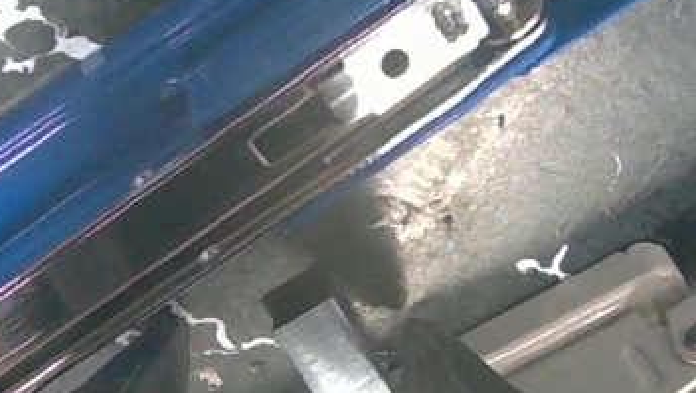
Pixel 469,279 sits 0.16 meters from the camera.
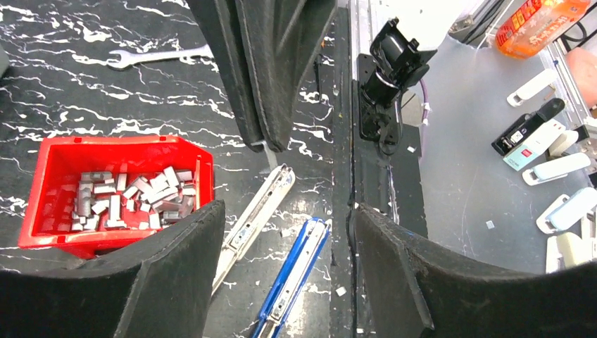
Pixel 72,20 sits 0.50 meters from the camera.
